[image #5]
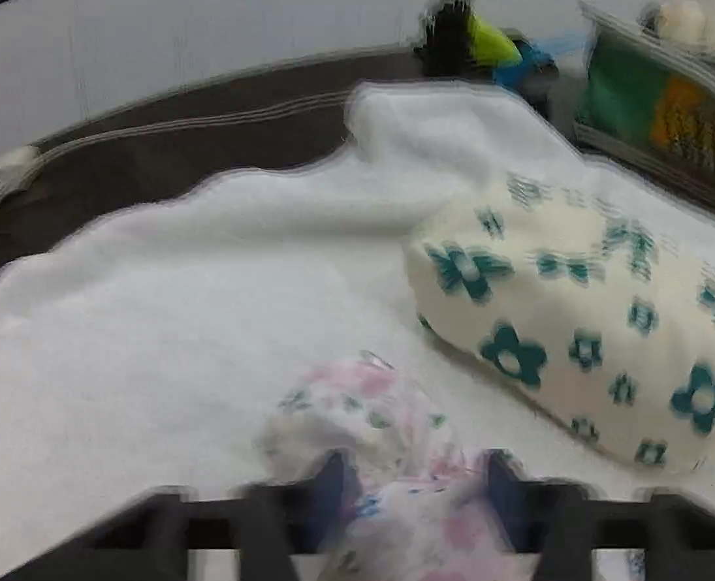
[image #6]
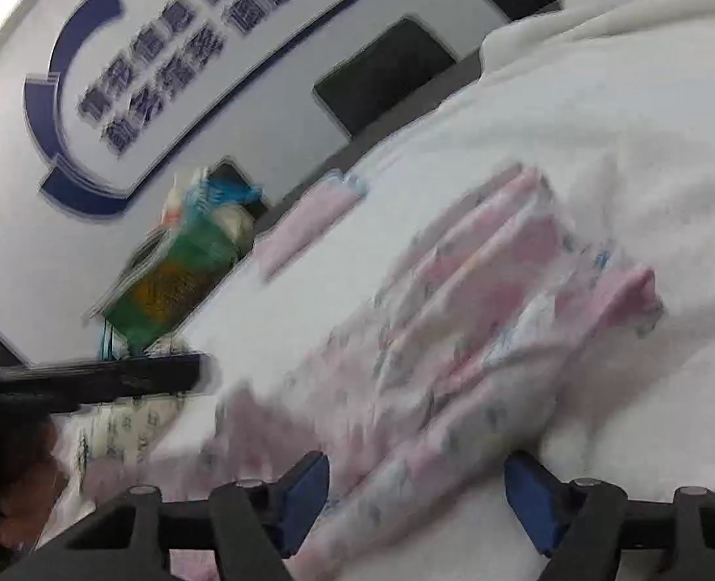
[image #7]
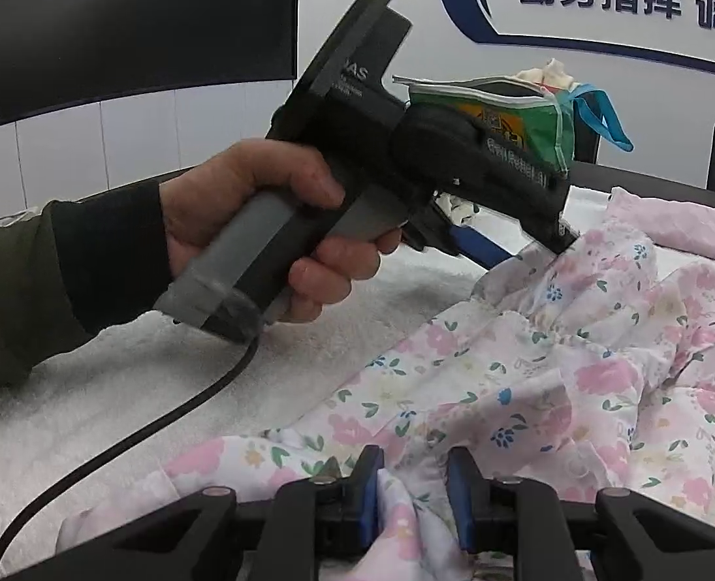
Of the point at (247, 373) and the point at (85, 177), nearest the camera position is the point at (247, 373).
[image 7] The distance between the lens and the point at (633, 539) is 6 cm.
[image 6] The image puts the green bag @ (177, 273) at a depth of 85 cm.
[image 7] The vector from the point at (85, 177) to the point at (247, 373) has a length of 215 cm.
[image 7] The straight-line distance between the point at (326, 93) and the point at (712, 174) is 165 cm.
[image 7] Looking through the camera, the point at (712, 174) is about 129 cm away.
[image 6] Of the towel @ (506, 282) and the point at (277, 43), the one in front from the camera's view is the towel @ (506, 282).
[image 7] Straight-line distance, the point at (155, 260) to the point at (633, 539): 23 cm.
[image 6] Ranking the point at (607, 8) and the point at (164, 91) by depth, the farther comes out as the point at (164, 91).
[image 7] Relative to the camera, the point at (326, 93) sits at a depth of 20 cm.
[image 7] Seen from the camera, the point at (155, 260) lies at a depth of 23 cm.
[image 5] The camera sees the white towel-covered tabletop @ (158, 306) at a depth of 28 cm.
